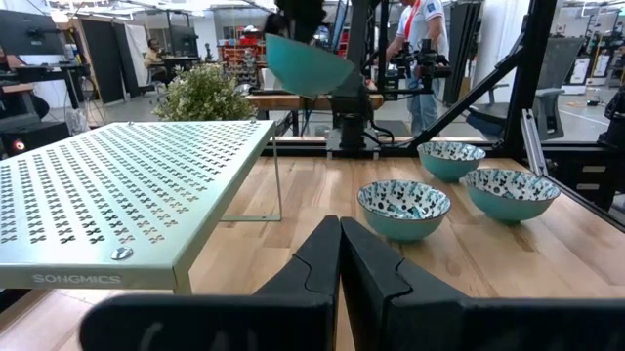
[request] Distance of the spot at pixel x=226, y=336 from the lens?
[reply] 35 mm
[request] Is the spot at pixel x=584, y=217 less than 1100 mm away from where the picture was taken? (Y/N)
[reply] Y
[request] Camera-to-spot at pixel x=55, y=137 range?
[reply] 2777 mm
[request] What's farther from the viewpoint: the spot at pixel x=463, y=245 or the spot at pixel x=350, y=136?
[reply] The spot at pixel x=350, y=136
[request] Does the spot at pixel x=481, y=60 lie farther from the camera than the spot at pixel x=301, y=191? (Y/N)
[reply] Y
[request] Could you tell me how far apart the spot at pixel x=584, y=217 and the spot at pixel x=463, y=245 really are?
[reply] 226 mm
